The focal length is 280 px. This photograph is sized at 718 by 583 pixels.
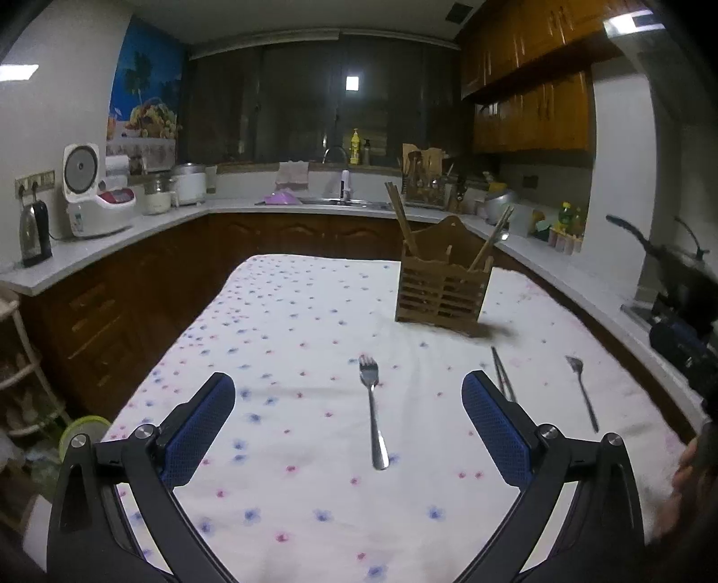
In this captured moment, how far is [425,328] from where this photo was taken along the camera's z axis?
1.468 feet

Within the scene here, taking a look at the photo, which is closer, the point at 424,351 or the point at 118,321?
the point at 424,351

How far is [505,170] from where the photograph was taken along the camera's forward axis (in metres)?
1.734

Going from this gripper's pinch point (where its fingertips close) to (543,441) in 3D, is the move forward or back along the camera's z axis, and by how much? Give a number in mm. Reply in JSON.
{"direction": "back", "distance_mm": 74}

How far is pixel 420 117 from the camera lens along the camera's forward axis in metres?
1.733

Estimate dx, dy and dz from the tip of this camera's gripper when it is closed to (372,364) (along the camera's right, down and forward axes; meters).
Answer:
(0.034, 0.055, 0.215)

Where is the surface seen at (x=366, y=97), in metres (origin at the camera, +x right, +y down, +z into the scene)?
(0.158, -1.492, 1.700)

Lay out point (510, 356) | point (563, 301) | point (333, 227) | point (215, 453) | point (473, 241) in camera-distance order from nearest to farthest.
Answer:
point (215, 453), point (510, 356), point (473, 241), point (563, 301), point (333, 227)

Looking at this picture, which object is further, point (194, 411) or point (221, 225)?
point (221, 225)

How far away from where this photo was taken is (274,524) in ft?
0.511

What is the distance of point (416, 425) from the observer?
264mm

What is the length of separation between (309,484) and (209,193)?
2.175m

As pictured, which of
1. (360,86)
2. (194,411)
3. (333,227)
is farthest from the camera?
(360,86)

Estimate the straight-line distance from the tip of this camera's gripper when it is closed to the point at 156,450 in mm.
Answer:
93

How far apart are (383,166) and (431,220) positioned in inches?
30.15

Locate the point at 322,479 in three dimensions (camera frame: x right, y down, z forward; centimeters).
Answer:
(-2.0, 16.1, 20.2)

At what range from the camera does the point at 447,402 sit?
11.62 inches

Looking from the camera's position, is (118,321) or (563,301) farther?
(118,321)

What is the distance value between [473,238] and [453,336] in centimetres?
17.0

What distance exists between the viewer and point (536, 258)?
2.546 feet

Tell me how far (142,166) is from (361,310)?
1820mm

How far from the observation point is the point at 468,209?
5.873 ft

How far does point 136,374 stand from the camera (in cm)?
86.4

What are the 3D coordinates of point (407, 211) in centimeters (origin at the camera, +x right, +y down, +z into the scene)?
(35.4, -48.4, 152.5)

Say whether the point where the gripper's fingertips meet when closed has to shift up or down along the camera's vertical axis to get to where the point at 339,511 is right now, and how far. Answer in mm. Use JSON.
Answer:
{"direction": "down", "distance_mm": 141}

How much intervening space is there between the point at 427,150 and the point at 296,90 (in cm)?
111.3

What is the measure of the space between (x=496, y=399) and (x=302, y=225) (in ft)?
4.636
